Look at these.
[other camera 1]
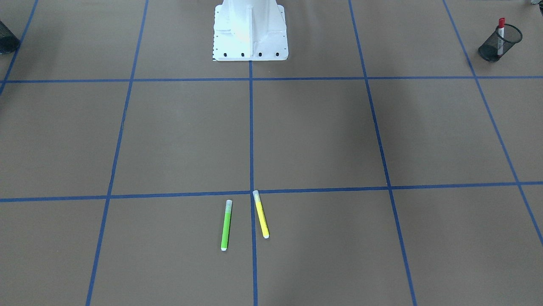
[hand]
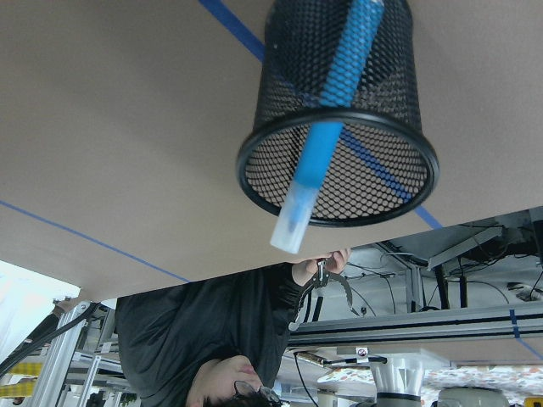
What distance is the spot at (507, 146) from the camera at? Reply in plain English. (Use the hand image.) The spot at (507, 146) appears at a camera distance of 11.4 inches.
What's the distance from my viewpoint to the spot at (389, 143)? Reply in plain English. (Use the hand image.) The z-distance from the camera to the spot at (389, 143) is 7.3 inches.
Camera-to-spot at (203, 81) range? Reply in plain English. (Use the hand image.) The range from the camera to the spot at (203, 81) is 10.6 inches.
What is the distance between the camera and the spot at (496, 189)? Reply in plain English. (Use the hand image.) The camera depth at the spot at (496, 189) is 13.4 inches.
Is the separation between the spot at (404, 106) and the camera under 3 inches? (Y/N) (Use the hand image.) N.
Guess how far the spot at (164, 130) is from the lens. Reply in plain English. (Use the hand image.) The distance from the camera to the spot at (164, 130) comes out to 12.6 inches.
